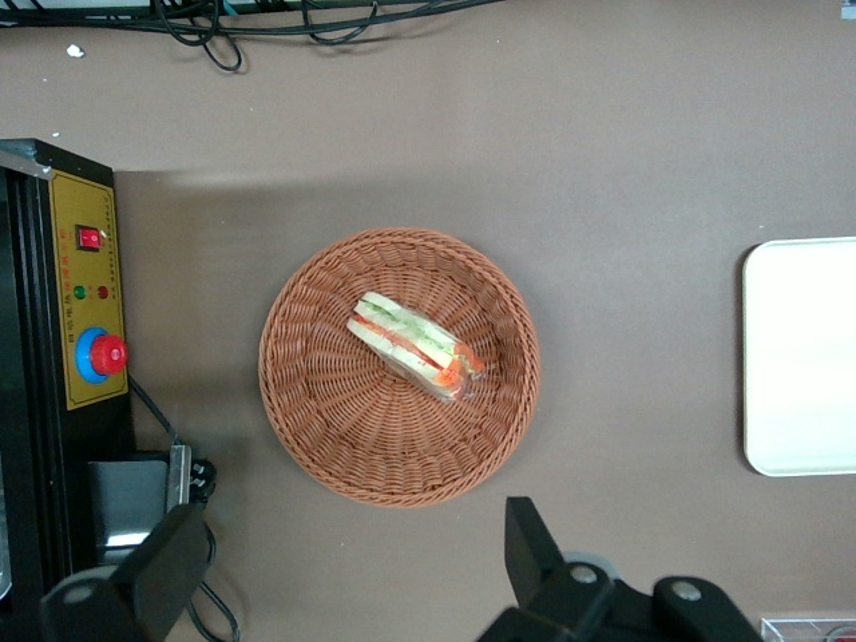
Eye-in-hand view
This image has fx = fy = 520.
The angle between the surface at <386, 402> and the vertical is 88°.
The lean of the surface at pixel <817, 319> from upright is 90°.
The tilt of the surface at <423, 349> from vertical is 51°.
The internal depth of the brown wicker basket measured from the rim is 44mm.
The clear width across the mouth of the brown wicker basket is 274mm.
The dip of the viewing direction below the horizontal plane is 87°.
